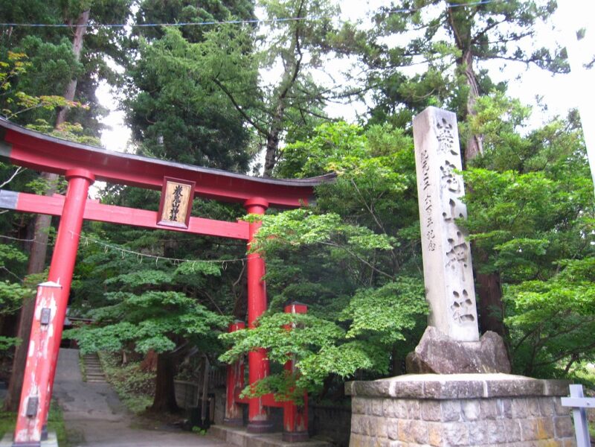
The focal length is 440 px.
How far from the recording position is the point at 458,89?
30.6 feet

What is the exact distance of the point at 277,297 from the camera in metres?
8.85

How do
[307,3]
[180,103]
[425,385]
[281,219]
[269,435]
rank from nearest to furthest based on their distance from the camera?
[425,385] < [281,219] < [269,435] < [307,3] < [180,103]

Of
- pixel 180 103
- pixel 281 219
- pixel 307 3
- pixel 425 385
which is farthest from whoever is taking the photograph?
pixel 180 103

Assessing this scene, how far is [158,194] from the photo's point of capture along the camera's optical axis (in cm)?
1313

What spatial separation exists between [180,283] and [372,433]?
698cm

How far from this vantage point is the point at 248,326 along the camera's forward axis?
10727 millimetres

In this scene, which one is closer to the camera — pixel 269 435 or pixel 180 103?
pixel 269 435

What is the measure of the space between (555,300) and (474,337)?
1.49m

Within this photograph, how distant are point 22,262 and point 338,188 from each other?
10835 mm

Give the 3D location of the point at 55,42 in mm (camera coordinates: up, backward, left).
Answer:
(5520, -13531, 7410)

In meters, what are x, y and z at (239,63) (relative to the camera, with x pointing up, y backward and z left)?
(4.62, -12.79, 1.67)

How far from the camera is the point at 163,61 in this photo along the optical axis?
1270cm

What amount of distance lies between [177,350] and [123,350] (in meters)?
12.4

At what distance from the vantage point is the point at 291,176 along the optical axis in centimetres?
1309

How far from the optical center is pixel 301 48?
40.8 feet

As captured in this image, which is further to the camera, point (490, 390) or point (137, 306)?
point (137, 306)

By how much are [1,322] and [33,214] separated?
6.17 meters

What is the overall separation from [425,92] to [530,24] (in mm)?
2757

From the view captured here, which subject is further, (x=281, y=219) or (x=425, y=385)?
(x=281, y=219)

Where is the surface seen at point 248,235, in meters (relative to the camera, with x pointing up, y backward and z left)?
(-0.26, -10.02, 1.10)

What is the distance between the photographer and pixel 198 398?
486 inches

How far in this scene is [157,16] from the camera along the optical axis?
1634 cm
